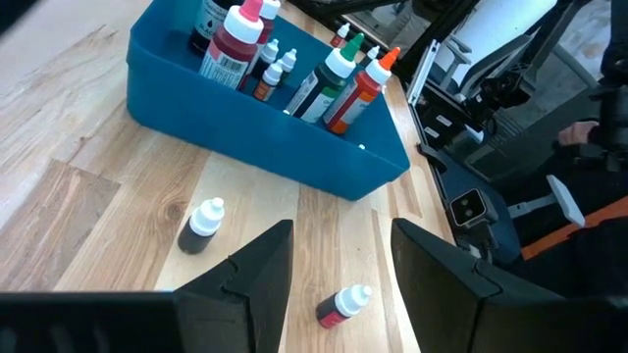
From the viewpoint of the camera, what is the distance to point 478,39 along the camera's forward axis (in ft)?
11.282

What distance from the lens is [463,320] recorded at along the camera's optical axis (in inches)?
2.46

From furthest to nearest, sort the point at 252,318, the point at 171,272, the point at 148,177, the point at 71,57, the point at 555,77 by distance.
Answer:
the point at 555,77 → the point at 71,57 → the point at 148,177 → the point at 171,272 → the point at 252,318

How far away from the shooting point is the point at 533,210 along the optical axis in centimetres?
165.2

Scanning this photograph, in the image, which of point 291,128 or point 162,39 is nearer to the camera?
point 291,128

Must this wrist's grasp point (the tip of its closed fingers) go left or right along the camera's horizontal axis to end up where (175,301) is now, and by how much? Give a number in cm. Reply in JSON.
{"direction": "left", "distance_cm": 2.6}

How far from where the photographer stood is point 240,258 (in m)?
0.075

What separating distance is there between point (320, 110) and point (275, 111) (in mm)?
111

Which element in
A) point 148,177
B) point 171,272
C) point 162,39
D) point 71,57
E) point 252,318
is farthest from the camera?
point 162,39

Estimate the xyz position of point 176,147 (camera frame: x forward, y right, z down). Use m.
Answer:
(0.255, -0.113, -0.026)

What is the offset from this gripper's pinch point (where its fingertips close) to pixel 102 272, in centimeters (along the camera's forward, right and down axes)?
(6.3, -12.8, 3.2)

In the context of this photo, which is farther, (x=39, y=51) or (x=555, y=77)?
(x=555, y=77)

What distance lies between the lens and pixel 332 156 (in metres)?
0.285

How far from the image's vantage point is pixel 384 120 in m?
0.370

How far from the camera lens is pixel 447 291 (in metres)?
0.068

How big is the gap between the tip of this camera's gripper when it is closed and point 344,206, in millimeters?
228

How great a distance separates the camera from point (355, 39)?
302 millimetres

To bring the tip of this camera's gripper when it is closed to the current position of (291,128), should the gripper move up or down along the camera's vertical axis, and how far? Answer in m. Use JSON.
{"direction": "up", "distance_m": 0.060}

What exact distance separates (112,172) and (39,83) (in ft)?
0.278

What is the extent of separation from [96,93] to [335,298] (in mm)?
237

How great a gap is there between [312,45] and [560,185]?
5.683 ft

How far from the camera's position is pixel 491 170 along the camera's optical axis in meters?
1.967

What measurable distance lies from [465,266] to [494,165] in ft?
7.114

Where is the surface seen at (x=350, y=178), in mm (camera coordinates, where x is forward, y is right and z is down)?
(313, 34, -1)

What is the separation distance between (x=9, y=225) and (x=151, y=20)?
175mm

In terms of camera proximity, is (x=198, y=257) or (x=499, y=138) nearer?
(x=198, y=257)

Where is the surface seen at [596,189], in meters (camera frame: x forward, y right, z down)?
(1.706, 1.520, 0.055)
